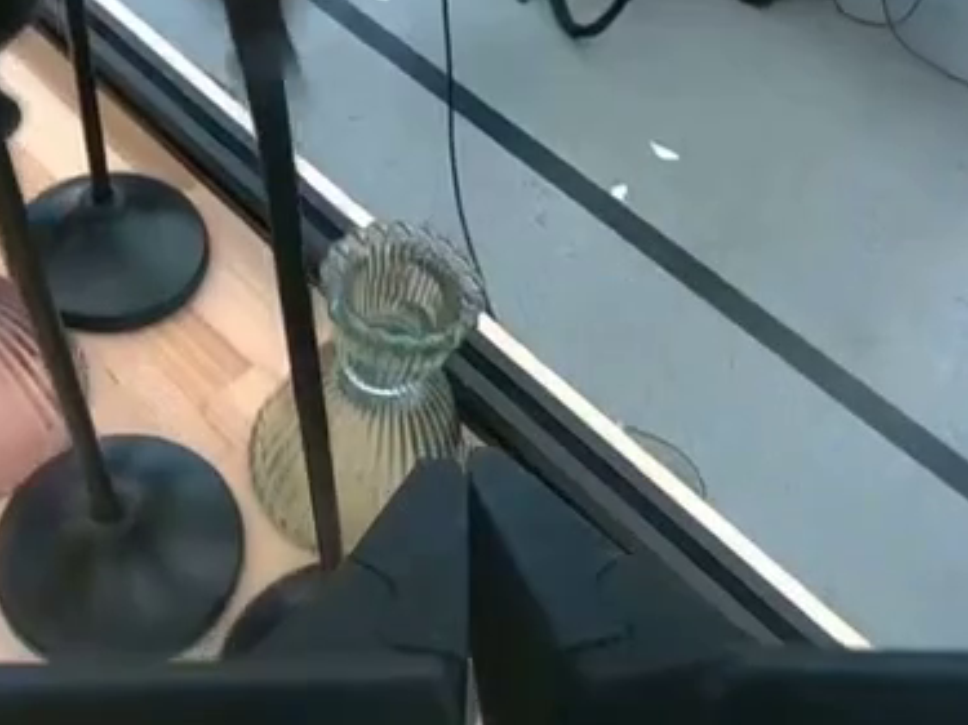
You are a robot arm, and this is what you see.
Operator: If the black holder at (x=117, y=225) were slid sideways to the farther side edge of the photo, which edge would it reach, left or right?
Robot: Right
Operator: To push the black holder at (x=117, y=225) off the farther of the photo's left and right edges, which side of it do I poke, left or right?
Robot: Left
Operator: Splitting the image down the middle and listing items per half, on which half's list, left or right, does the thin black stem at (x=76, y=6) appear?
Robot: Left
